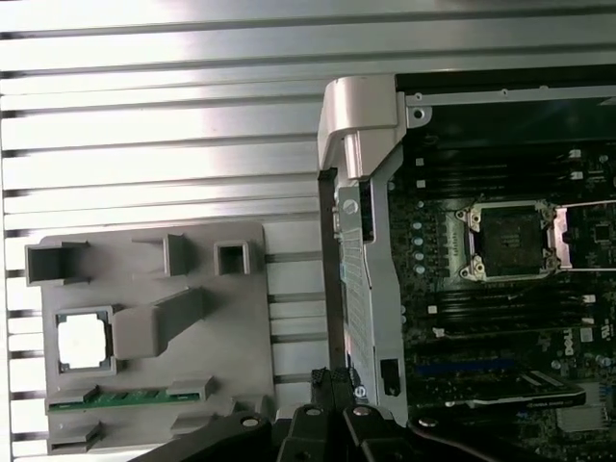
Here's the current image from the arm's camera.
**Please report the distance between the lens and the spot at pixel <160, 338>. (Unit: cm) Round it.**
23 cm or so.

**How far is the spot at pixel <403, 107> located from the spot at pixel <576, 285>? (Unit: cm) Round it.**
About 28 cm, straight-line.

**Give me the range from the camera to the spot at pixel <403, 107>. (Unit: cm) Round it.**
Looks like 21 cm.

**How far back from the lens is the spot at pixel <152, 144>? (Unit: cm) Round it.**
Its depth is about 38 cm.

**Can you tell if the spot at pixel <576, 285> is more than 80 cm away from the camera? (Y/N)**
N.

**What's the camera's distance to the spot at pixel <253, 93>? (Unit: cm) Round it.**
38 cm, roughly.

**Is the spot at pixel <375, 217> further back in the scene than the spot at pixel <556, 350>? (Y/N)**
N.

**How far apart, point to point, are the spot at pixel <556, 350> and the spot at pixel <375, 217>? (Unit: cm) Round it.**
Approximately 27 cm.

